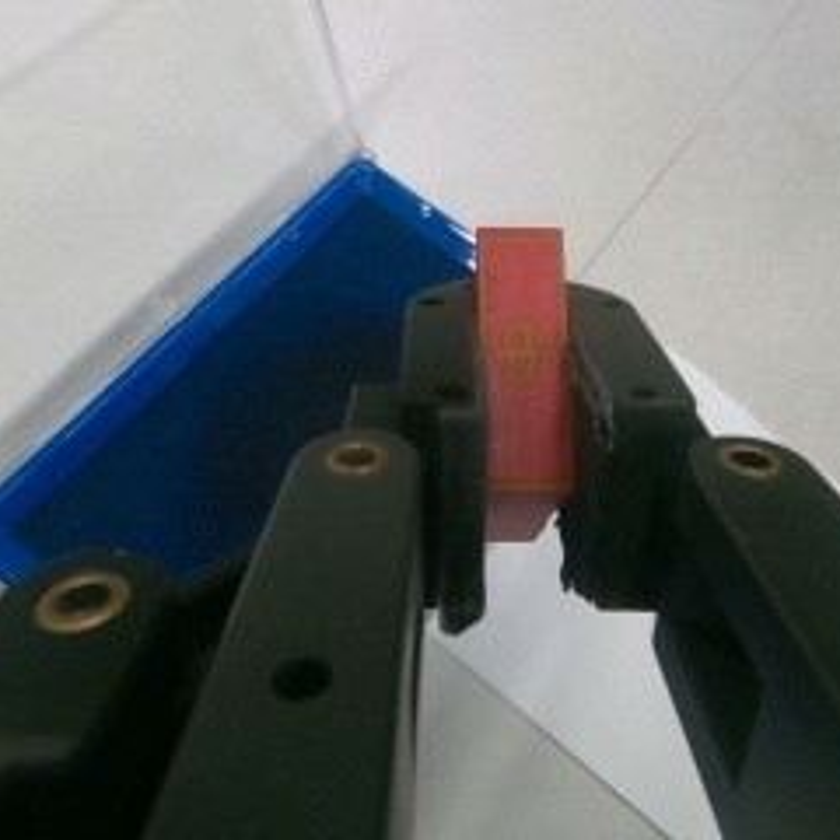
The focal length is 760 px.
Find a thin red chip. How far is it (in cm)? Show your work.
Location: (523, 271)
Opposite edges: (518, 227), (531, 542)
Size in pixels = √((531 - 518)² + (542 - 227)²) = 315 px
True size ≈ 4.6 cm
Depth = focal length · true size / size in pixels = 760 · 4.6 / 315 = 11.1 cm
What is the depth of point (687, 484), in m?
0.08
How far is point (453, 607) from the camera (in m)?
0.09
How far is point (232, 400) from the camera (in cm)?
17.4
